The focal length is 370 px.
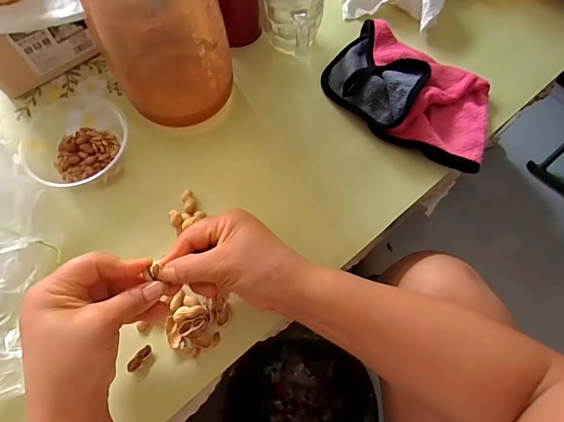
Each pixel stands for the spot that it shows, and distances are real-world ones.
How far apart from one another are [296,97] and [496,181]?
0.963 metres

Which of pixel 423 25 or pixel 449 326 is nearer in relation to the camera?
pixel 449 326

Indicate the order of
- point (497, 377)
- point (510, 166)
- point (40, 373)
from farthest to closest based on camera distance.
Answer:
point (510, 166) → point (497, 377) → point (40, 373)

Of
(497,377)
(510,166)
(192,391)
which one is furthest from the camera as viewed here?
(510,166)

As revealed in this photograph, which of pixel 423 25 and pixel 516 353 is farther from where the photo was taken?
pixel 423 25

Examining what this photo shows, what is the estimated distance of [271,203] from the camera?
0.409 meters

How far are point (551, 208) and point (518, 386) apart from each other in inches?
36.25

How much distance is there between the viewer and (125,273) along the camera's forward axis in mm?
295

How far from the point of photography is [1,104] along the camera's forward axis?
45.3 centimetres

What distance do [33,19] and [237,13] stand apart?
8.35 inches

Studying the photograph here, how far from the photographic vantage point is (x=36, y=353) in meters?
0.240

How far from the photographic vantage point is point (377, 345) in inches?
11.43

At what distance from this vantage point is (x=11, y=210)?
1.211 feet

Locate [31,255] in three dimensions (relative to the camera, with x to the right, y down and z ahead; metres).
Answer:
(-0.245, 0.044, 0.362)

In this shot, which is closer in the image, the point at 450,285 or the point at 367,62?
the point at 450,285

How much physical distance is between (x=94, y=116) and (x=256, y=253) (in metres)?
0.298

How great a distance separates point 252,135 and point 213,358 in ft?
0.802

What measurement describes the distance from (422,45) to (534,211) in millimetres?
790

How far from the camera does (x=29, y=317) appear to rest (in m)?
0.252

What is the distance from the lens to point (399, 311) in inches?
11.14

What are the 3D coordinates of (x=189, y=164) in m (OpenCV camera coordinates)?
(-0.107, -0.054, 0.427)

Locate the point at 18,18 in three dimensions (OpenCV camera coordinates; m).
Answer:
(-0.263, -0.192, 0.369)

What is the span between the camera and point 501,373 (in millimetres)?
275
